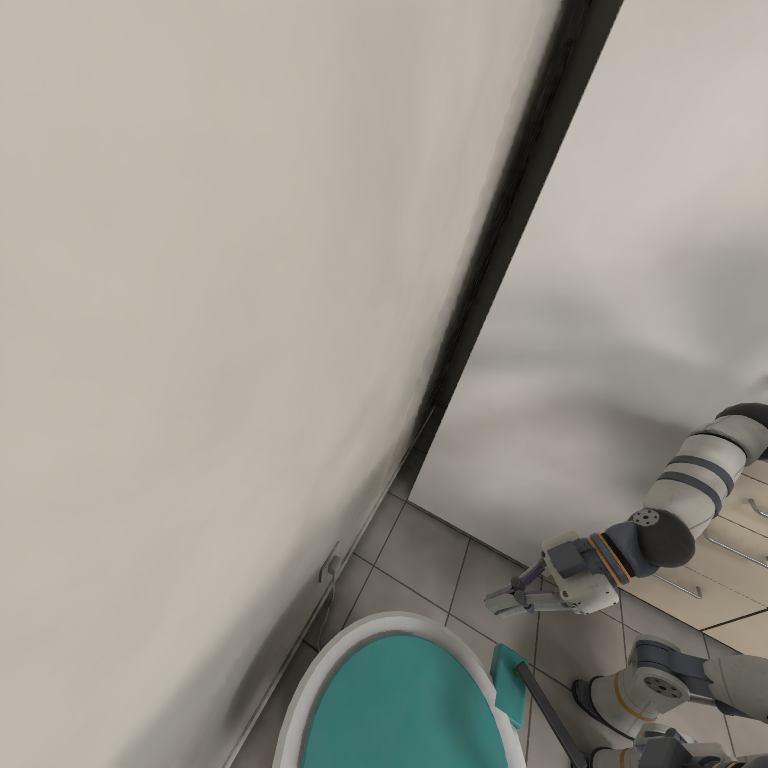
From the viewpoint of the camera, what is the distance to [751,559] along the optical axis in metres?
0.859

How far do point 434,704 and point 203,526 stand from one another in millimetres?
447

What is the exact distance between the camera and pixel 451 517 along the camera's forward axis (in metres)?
1.285

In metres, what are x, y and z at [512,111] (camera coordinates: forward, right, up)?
(0.586, 0.235, 0.499)

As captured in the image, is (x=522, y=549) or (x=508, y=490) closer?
(x=508, y=490)

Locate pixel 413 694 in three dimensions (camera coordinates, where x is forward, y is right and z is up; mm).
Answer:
(455, 42, -442)

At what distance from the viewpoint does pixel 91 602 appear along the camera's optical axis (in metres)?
0.184

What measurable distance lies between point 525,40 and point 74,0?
0.632 m

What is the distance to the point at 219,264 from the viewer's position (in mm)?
166

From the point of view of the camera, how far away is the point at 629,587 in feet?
3.812

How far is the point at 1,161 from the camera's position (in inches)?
3.50

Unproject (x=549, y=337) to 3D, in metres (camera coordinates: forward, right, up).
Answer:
(0.754, 0.390, 0.110)

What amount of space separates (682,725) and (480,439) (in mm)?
1086

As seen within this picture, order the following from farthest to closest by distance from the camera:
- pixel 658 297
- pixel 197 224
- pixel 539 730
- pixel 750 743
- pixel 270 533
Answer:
pixel 750 743
pixel 539 730
pixel 658 297
pixel 270 533
pixel 197 224

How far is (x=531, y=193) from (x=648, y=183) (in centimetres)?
66.5

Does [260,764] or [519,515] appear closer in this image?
[260,764]

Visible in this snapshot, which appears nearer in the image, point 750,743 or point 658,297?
point 658,297

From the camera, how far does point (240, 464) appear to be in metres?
0.265

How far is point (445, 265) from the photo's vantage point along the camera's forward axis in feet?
2.051

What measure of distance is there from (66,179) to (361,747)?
0.617 meters

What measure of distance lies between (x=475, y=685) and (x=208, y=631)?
0.393 m

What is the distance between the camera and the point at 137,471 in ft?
0.573

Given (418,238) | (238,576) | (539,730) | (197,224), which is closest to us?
(197,224)
